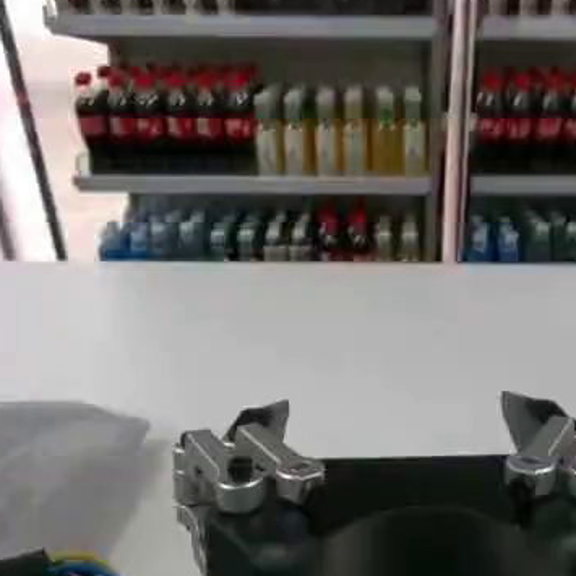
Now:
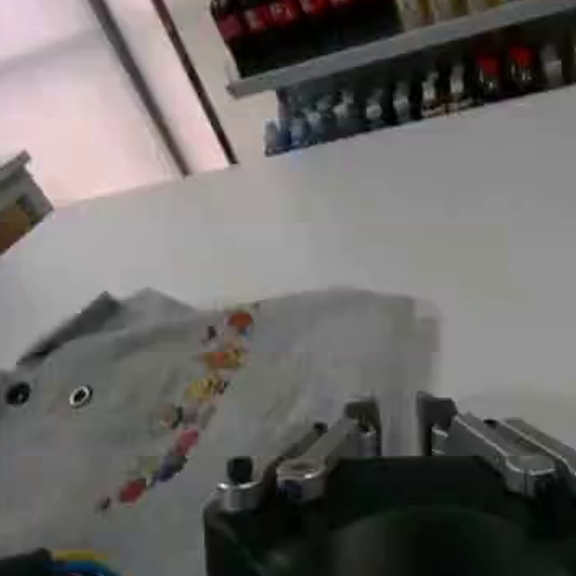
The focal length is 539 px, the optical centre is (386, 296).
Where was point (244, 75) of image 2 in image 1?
[96, 172]
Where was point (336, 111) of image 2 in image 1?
[182, 227]
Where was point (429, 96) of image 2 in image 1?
[273, 234]
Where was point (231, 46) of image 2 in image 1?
[88, 142]
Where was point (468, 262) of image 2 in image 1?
[215, 396]
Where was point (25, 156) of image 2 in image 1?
out of view
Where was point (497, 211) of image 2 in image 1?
[258, 356]
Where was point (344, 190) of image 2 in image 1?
[136, 309]
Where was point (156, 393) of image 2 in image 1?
out of view
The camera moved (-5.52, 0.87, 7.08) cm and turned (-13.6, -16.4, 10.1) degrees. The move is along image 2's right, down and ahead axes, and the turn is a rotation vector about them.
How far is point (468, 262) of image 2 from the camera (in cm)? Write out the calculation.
In image 1: (215, 396)
Lens distortion: small
Without the rotation = (215, 396) rotated by (13.6, 16.4, -10.1) degrees = (384, 279)
Disparity in x = 384 − 468 = -84 px
Pixels from centre = 384 − 386 = -2 px
Depth = (focal length × move right − pixels from centre × move ahead) ÷ disparity = (539 × (-5.52) − (-2) × 7.08) ÷ (-84) = (-2975.28 − (-14.16)) ÷ (-84) = -2961.12 ÷ (-84) = 35.3 cm
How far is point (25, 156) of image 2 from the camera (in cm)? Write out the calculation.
In image 1: out of view, so can't triangulate
Depth by eye ≈ 113.7 cm
